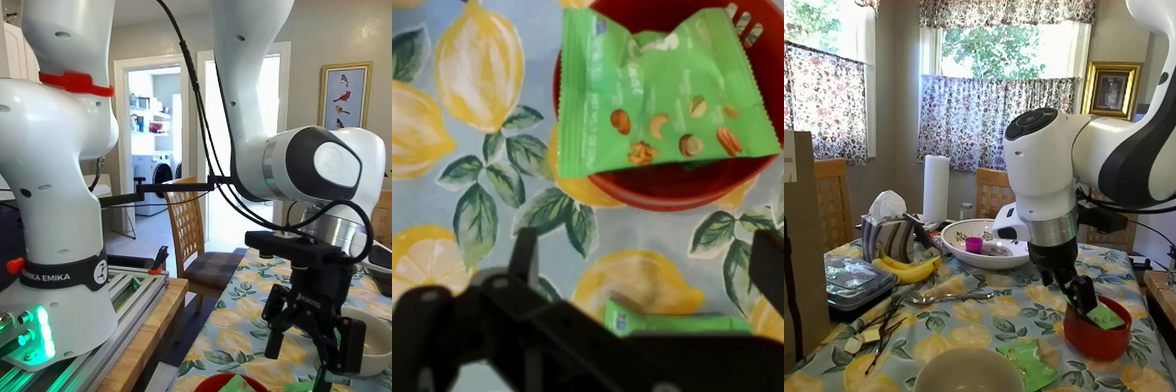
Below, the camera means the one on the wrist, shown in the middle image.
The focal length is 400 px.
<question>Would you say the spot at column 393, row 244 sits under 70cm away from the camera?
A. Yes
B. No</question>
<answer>A</answer>
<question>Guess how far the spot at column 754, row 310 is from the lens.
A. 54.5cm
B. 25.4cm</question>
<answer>B</answer>
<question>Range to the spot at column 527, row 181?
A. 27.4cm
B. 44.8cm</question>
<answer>A</answer>
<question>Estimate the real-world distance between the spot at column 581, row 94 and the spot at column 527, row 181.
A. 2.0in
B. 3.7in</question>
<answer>B</answer>
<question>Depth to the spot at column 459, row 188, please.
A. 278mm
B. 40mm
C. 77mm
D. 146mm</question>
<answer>A</answer>
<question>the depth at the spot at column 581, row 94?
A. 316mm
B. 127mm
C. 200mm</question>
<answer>C</answer>
